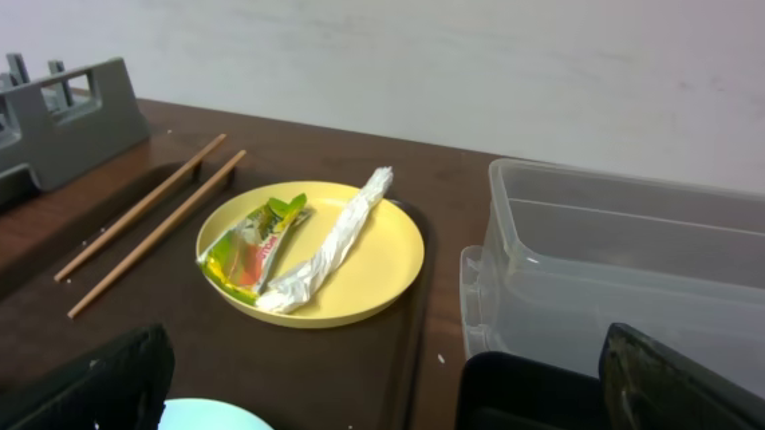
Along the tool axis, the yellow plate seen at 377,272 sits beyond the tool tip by 23 centimetres.
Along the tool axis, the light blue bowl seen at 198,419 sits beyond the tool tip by 6 centimetres.
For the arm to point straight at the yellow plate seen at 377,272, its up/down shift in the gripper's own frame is 13 centimetres down.
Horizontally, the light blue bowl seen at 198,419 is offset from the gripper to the left.
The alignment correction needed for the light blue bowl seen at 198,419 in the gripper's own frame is 8 centimetres left and 10 centimetres down.
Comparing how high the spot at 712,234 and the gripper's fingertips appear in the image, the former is higher.
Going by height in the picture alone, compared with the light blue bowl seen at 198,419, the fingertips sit higher.
